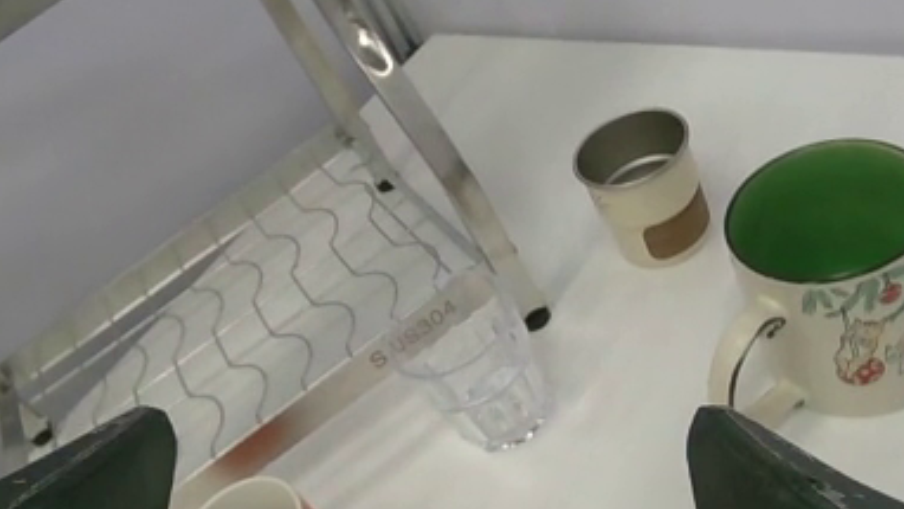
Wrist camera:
Operator: Scanning the photo from the right edge inward, does the mug @ x=834, y=226 show up earlier than the beige cup @ x=637, y=171?
Robot: yes
Operator: If an object at the centre and the dish rack @ x=259, y=320 were listed from right to left, would the dish rack @ x=259, y=320 be listed before or after the centre object?
Robot: after
Operator: A curtain drawn sideways across the camera's view hides the beige cup @ x=637, y=171 sooner than the mug @ x=834, y=226. Was it drawn from the right or left?
Robot: left
